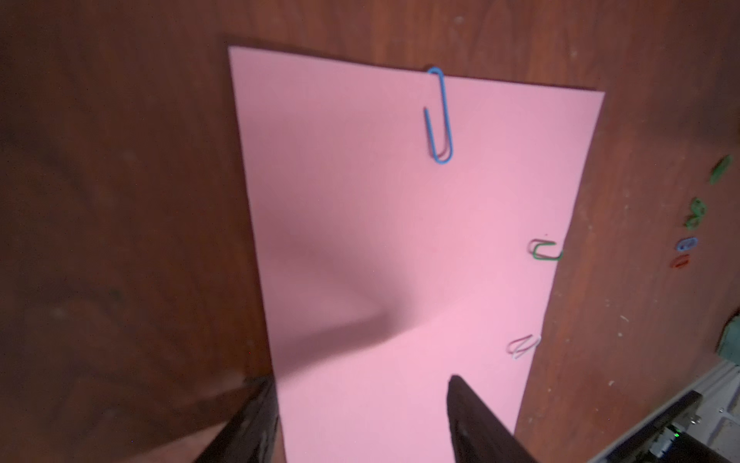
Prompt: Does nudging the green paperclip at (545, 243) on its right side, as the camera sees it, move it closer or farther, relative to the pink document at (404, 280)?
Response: closer

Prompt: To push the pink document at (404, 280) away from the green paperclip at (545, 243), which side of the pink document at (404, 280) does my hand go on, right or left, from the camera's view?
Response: right

